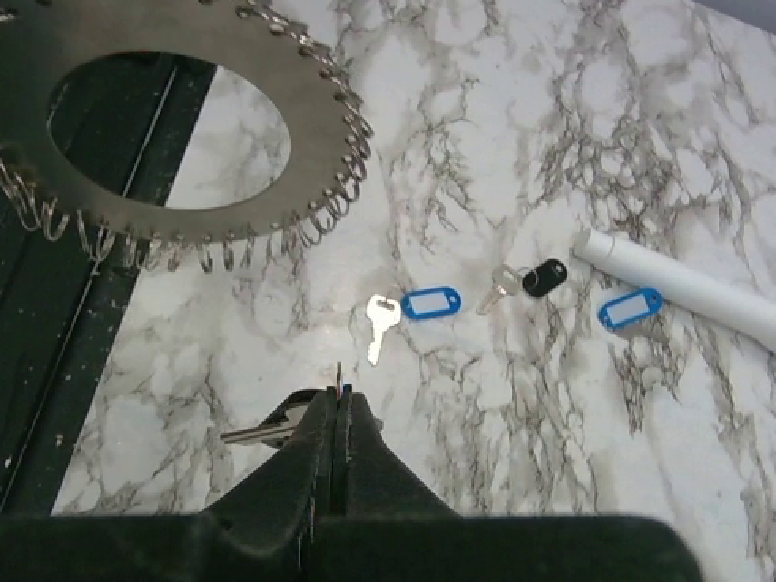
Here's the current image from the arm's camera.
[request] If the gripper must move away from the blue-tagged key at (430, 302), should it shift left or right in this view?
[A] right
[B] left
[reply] B
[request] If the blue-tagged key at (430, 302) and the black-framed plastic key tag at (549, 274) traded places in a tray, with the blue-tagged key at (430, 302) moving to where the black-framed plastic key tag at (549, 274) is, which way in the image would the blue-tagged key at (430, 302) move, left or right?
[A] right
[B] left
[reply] A
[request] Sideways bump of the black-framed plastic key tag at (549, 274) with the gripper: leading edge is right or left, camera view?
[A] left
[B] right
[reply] B
